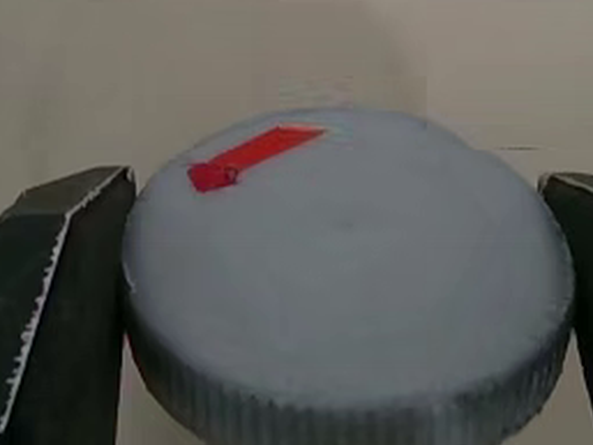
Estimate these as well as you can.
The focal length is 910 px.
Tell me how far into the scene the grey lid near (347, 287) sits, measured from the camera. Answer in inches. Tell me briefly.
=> The grey lid near (347, 287) lies at roughly 3.4 in from the camera.
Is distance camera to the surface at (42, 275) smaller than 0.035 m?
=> no
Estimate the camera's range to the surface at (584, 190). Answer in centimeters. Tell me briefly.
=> The distance from the camera to the surface at (584, 190) is 9.1 cm.
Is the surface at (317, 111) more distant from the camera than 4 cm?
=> yes
